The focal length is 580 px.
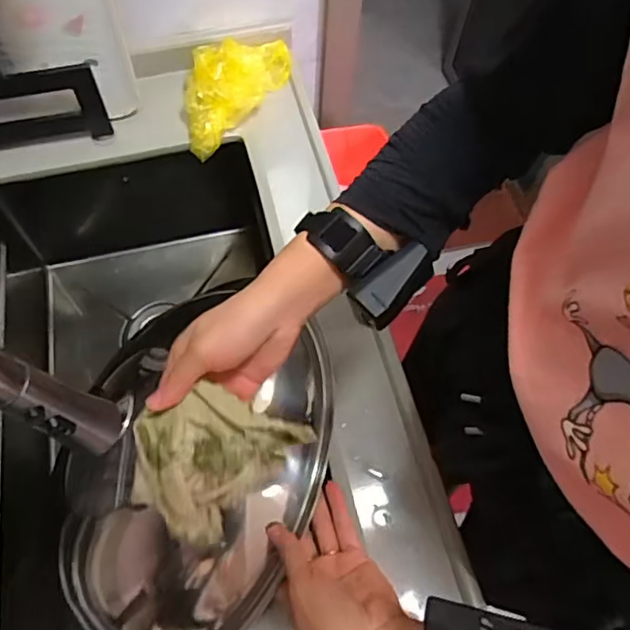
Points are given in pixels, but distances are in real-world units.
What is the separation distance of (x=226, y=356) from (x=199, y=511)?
0.116 meters

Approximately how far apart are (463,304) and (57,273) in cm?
69.1

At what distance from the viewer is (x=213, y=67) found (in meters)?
0.739

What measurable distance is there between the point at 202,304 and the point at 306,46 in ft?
1.439

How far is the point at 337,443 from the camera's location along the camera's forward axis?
2.037 ft

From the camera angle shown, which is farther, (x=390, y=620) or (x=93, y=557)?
(x=93, y=557)

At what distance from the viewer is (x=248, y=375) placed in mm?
458

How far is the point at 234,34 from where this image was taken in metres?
0.791

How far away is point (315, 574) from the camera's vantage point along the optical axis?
45.6 cm

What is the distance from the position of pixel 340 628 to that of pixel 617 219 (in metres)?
0.321

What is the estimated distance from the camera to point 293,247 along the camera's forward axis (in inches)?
17.07

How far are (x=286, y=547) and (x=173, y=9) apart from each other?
667 mm

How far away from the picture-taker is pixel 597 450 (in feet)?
1.057

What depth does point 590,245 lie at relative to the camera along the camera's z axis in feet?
1.072

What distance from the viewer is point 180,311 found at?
2.425 feet

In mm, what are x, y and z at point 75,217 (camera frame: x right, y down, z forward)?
(-392, -161, 900)

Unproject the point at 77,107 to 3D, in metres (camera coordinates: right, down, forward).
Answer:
(-0.311, -0.272, 0.705)

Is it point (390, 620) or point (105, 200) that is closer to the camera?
point (390, 620)

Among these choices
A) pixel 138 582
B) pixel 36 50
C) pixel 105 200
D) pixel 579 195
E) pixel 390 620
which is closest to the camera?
pixel 579 195

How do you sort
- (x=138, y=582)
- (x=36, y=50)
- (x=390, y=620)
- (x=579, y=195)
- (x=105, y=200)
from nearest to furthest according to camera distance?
(x=579, y=195) → (x=390, y=620) → (x=138, y=582) → (x=36, y=50) → (x=105, y=200)

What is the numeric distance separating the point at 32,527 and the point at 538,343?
723 millimetres

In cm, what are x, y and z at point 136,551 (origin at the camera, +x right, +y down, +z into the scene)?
(-17.3, 22.3, 56.5)

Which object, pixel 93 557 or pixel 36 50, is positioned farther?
pixel 36 50
